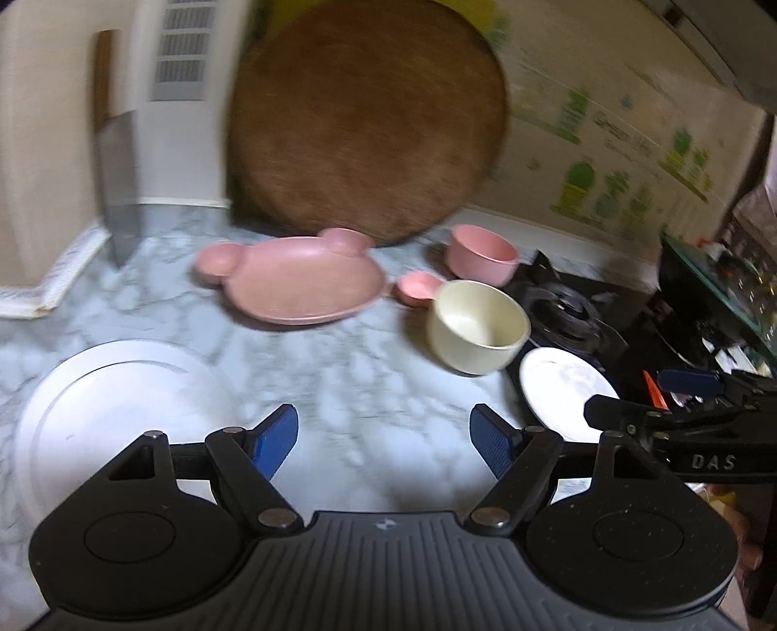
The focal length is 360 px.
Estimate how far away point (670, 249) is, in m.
0.548
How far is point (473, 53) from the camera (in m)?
0.363
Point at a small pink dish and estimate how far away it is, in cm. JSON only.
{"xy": [473, 259], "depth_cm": 49.6}
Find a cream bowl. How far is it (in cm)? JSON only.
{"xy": [476, 327], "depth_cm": 45.4}
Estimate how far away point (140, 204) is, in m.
0.408
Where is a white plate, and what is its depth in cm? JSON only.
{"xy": [114, 390], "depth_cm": 24.5}
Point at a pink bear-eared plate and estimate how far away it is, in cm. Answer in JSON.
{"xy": [319, 279], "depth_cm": 45.6}
